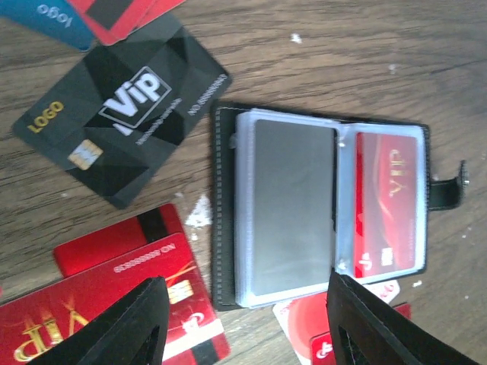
**Question:** After mirroring the image horizontally, which of the two has the smaller x coordinate, the red credit card at pixel (384, 245) or the red VIP card at pixel (103, 245)?
**Answer:** the red credit card

**Question:** To guard the red VIP card at pixel (103, 245) against a sideways collision with the red credit card at pixel (384, 245), on which side of the red VIP card at pixel (103, 245) should a bumper go, right or left?
**Answer:** right

